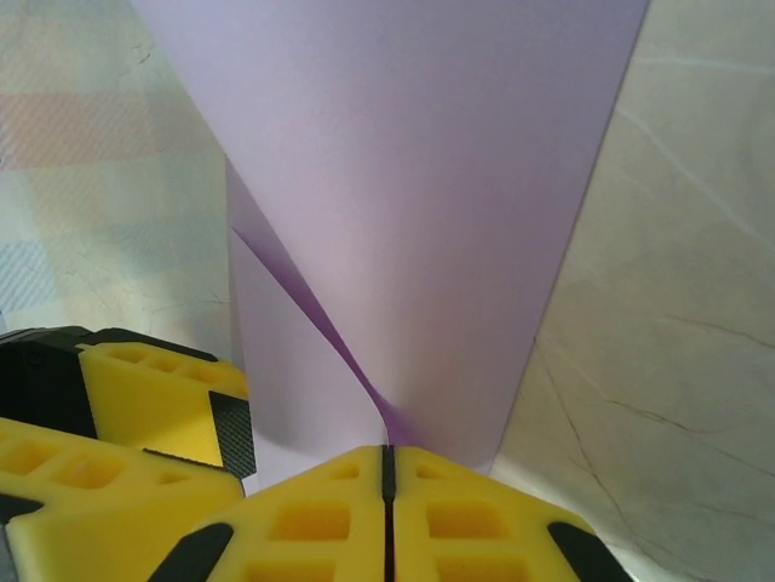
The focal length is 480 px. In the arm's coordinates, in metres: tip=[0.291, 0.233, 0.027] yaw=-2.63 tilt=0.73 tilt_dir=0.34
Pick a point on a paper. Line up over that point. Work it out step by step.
Paper: at (409, 140)
Spot straight below the gripper: (440, 431)
Gap right in the picture ≈ -0.009 m
Gap up in the picture ≈ 0.061 m
Picture right, in the arm's axes = (cos(yaw), sin(yaw)) = (cos(-2.63), sin(-2.63)) = (-0.872, -0.490)
Picture up, in the arm's axes = (-sin(yaw), cos(yaw)) = (0.490, -0.872)
Move = gap right × picture right + gap up × picture up = -0.009 × (-0.872, -0.490) + 0.061 × (0.490, -0.872) = (0.038, -0.049) m
New position = tip + move = (0.291, 0.233) + (0.038, -0.049) = (0.329, 0.184) m
Distance to move = √(0.038² + (-0.049)²) = 0.062 m
Lined up already (within 0.02 m)? 0.062 ≥ 0.02, so no
